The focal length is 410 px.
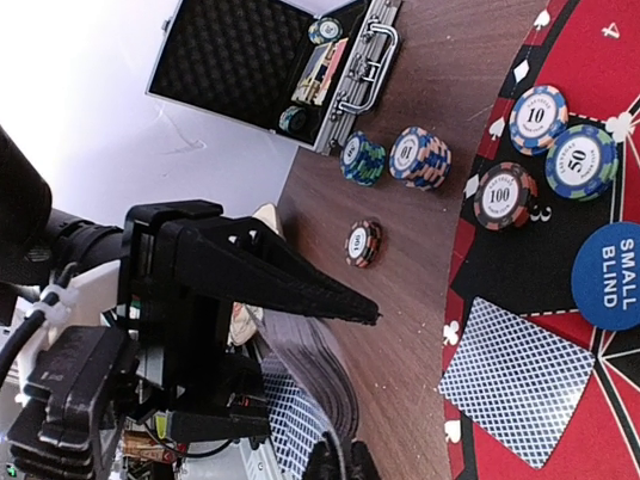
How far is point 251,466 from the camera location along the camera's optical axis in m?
0.445

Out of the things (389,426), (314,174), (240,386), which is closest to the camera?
(240,386)

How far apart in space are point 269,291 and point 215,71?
501 millimetres

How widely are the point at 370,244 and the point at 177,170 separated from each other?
0.401 metres

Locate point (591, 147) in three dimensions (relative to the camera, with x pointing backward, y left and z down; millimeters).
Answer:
(-164, -132, -45)

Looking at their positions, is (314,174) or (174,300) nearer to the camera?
(174,300)

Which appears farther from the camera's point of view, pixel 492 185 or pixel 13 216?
pixel 492 185

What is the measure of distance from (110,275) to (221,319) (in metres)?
0.068

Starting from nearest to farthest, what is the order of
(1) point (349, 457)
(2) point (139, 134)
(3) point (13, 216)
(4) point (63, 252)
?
(1) point (349, 457)
(3) point (13, 216)
(4) point (63, 252)
(2) point (139, 134)

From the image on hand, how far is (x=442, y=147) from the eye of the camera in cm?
27.3

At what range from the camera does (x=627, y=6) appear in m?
0.152

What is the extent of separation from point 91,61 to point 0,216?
488 millimetres

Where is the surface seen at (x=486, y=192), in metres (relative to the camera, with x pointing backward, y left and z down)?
(-0.220, -0.096, -0.027)

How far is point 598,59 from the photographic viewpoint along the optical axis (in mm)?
170

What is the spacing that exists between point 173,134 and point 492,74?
1.593ft

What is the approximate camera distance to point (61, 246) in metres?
0.170

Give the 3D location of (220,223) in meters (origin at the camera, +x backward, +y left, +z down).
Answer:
(-0.161, 0.040, -0.007)

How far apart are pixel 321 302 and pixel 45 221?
13.6 cm

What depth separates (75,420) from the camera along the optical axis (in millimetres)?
76

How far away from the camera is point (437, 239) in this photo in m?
0.269

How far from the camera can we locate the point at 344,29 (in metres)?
0.506

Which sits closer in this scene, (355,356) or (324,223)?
(355,356)

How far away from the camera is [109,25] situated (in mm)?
486
